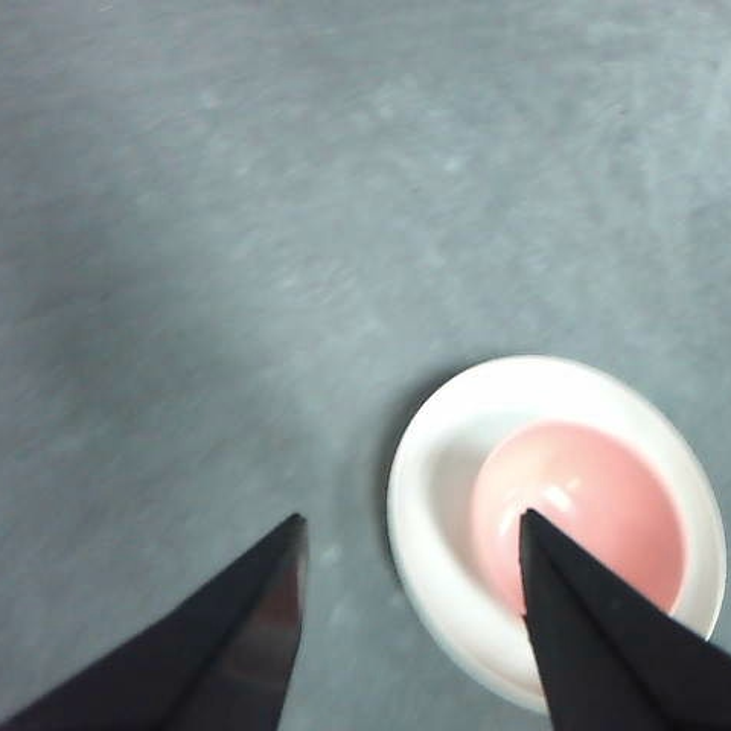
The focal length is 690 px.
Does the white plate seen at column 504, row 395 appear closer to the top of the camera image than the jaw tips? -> yes
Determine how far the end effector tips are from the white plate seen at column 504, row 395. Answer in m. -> 0.312
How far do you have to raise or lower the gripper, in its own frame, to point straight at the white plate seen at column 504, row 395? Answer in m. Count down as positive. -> 0.096
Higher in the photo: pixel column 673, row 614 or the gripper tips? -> the gripper tips
